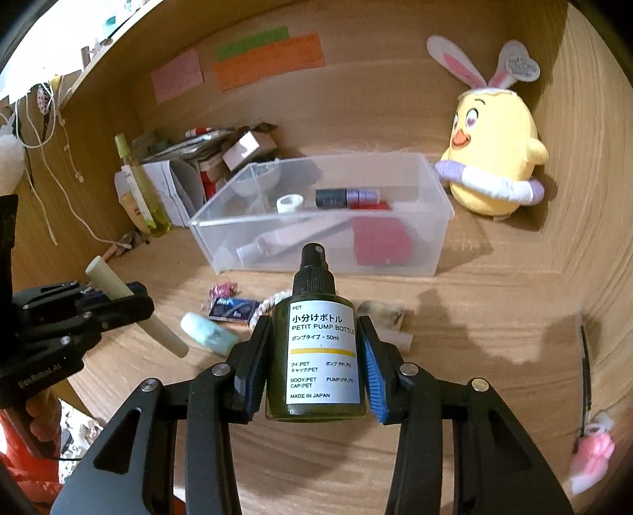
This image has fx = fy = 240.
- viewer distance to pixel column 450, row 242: 0.253 metres
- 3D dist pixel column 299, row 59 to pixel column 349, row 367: 0.432 metres
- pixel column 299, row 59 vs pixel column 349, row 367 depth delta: 0.214 metres
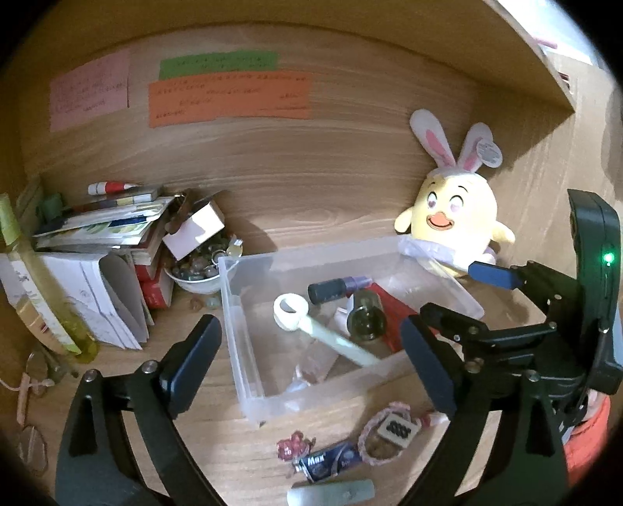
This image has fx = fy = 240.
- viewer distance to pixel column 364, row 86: 0.272 metres
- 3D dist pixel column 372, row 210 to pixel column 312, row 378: 0.296 metres
